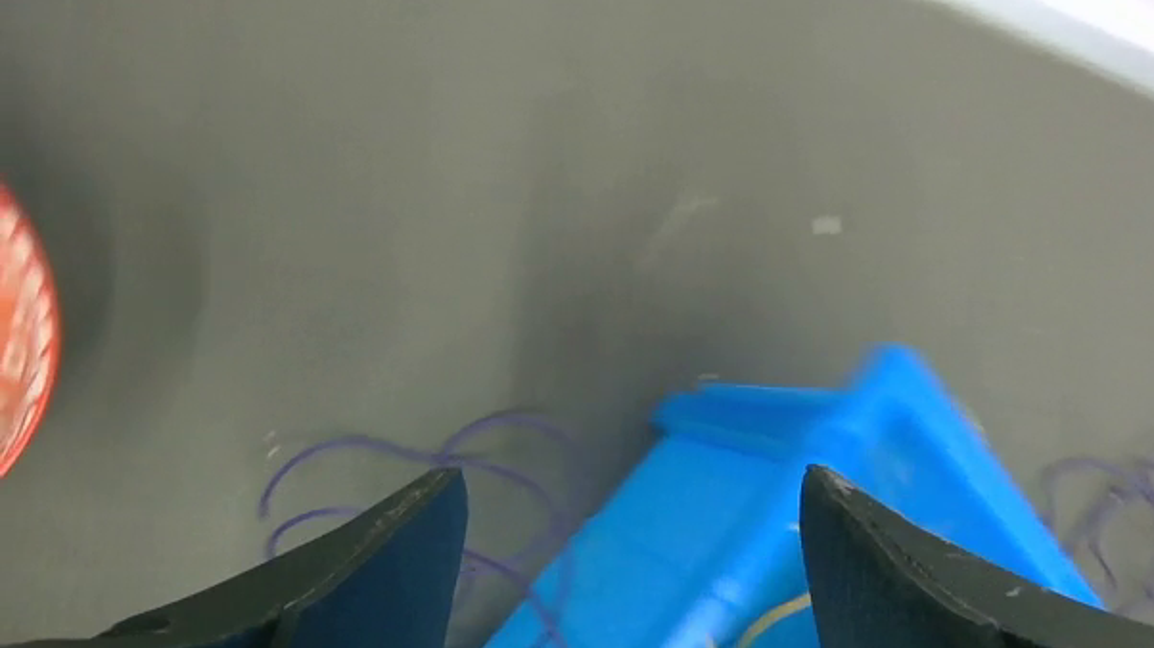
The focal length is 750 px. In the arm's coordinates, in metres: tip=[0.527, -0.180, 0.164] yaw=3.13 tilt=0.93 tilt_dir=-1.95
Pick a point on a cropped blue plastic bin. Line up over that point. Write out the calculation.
Cropped blue plastic bin: pixel (692, 549)
Where the gripper would land: (471, 433)
Error right in the image ≈ 0.046 m
Error up in the image ≈ -0.030 m
Image right, in the arm's axes = (cos(yaw), sin(yaw)) = (cos(3.13), sin(3.13)) = (-1.000, 0.012)
Image up, in the arm's axes = (-sin(yaw), cos(yaw)) = (-0.012, -1.000)
Move = error right · image right + error up · image up = 0.046 · (-1.000, 0.012) + (-0.030) · (-0.012, -1.000) = (-0.046, 0.031) m
New position = tip + move = (0.527, -0.180) + (-0.046, 0.031) = (0.481, -0.149) m
Distance to move = √((-0.046)² + 0.031²) = 0.055 m
Lined up before moving (within 0.02 m)? 0.055 ≥ 0.02, so no
